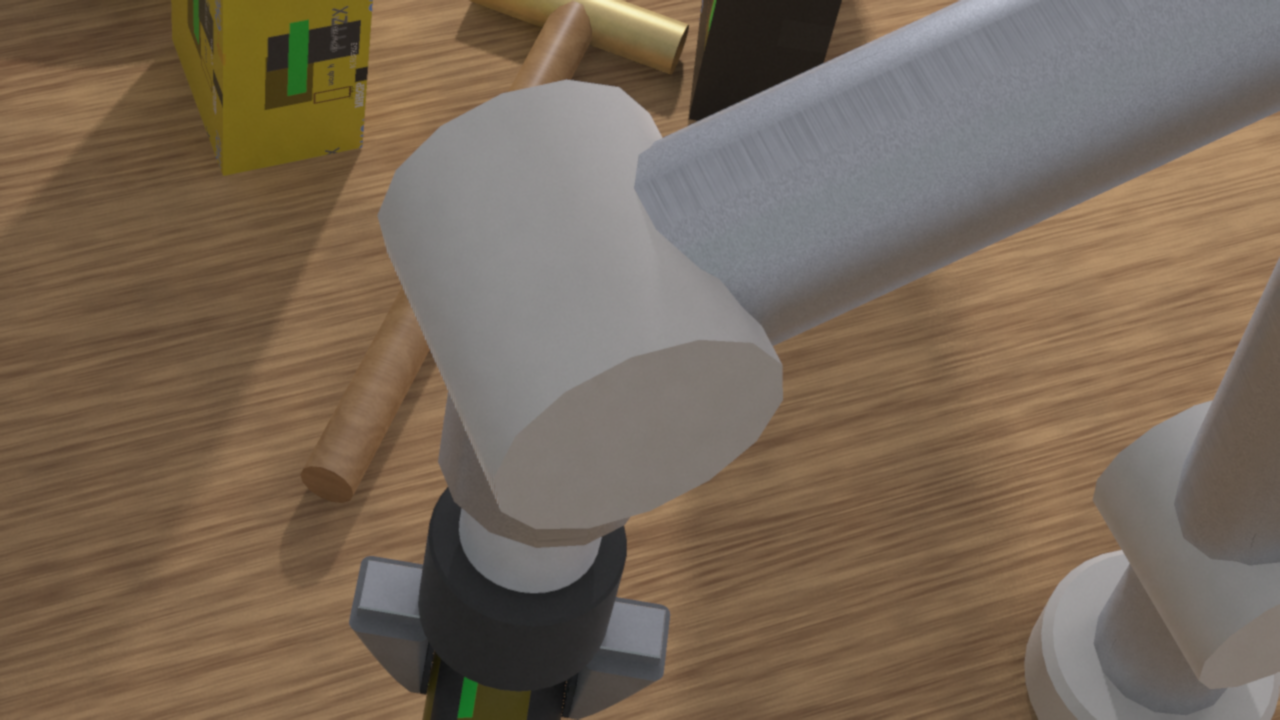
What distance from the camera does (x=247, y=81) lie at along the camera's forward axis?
1.106m

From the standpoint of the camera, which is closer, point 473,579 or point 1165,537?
point 473,579

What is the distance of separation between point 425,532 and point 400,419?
0.196 ft

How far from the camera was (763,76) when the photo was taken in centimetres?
118.5

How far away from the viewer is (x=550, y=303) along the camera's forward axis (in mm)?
590

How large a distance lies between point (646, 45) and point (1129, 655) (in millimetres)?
404

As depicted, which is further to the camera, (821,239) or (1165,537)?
(1165,537)

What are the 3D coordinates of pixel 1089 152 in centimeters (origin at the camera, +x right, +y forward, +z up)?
(11.4, 61.3, 5.2)

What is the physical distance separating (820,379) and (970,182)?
0.529 metres

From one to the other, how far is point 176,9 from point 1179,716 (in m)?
0.571

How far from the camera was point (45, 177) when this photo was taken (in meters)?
1.140

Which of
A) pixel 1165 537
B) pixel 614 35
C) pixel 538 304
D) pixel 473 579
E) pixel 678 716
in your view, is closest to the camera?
pixel 538 304

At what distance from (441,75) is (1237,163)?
1.349 ft

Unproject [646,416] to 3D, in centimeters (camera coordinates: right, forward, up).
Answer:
(0.2, 60.4, -1.4)

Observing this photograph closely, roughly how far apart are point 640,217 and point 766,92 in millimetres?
54

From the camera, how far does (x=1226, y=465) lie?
88.3 cm

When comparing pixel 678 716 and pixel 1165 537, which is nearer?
pixel 1165 537

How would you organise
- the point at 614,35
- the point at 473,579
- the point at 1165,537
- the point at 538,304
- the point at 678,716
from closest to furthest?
the point at 538,304 < the point at 473,579 < the point at 1165,537 < the point at 678,716 < the point at 614,35

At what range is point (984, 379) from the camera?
3.767 ft

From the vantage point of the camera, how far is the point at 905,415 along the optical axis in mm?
1129

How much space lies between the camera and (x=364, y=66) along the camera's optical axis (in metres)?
1.128

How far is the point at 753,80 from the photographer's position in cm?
118.8

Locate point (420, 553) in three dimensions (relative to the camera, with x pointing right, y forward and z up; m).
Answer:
(-0.095, 1.051, -0.084)
